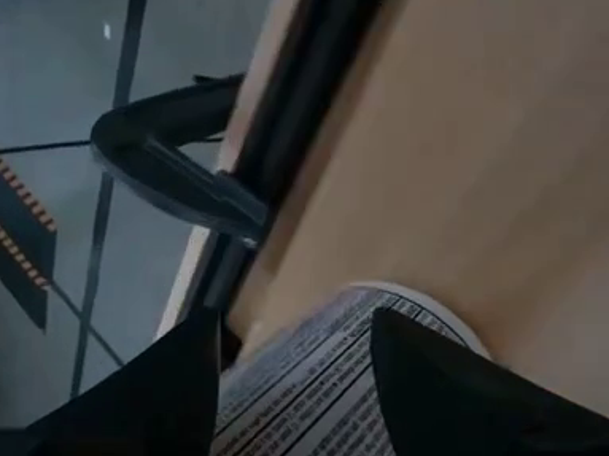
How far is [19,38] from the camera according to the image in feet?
6.065

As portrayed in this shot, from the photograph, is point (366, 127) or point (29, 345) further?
point (29, 345)

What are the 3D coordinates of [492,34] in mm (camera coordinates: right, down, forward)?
(40, -42, 116)

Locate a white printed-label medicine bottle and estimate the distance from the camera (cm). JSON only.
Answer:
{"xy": [326, 409], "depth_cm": 11.0}

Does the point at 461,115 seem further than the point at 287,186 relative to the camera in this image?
No

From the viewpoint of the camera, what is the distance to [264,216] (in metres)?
0.203

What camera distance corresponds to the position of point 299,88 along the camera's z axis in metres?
0.180

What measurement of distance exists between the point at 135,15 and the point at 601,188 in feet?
5.104

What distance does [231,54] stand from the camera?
1288 millimetres

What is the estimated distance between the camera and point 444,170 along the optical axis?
0.132 m

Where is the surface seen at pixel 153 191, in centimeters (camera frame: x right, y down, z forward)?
(-6.2, -1.5, 20.8)

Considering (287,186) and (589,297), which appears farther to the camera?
(287,186)

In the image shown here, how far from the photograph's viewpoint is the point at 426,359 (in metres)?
0.082

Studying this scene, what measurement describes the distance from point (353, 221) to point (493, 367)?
0.260ft

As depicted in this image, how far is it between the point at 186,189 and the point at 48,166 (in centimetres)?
215.1

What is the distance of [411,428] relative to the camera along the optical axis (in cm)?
8.7

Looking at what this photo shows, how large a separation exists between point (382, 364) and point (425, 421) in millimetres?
19

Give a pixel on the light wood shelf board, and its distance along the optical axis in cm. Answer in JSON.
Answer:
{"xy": [541, 162], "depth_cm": 11.9}

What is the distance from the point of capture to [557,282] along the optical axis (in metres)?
0.125
